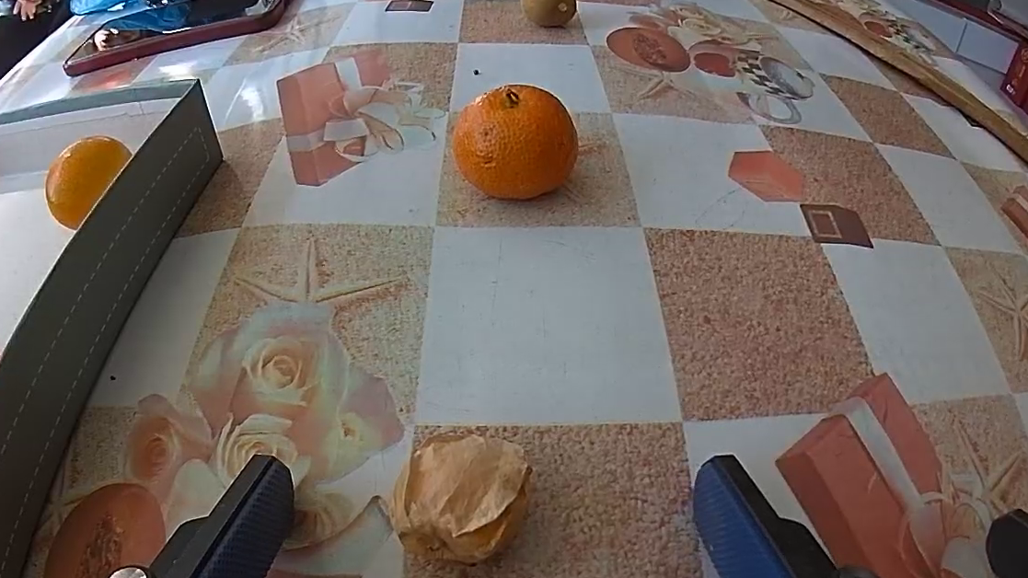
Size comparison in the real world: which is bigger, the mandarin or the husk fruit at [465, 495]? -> the mandarin
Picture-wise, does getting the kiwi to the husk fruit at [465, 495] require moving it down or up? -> down
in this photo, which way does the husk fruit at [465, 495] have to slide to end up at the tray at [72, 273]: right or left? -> left
